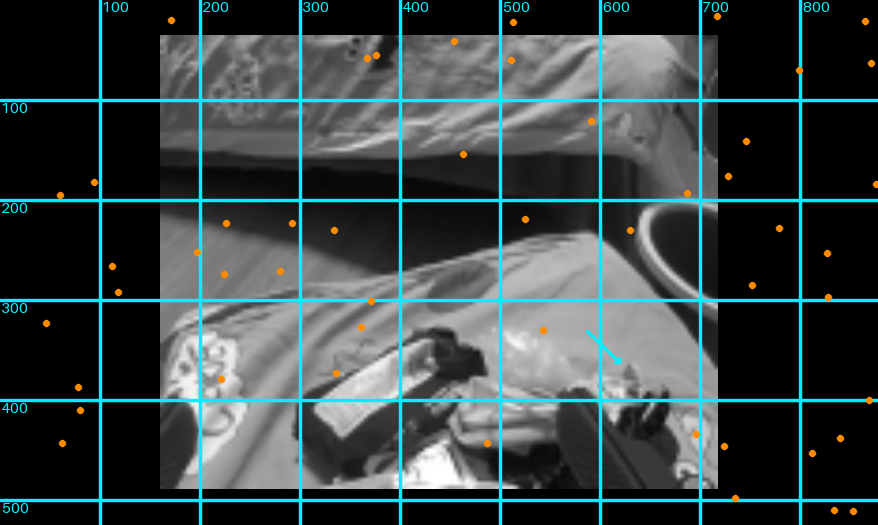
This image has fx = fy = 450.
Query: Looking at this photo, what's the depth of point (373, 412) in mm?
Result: About 292 mm
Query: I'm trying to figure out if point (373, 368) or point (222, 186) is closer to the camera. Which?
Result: Point (373, 368)
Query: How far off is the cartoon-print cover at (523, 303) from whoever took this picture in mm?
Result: About 464 mm
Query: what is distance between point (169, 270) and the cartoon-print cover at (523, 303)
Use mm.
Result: About 771 mm
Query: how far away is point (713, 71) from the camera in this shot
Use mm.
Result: About 1271 mm
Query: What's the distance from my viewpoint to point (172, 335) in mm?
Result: About 407 mm
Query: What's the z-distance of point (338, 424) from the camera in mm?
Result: About 282 mm
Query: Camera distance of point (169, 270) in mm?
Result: About 845 mm
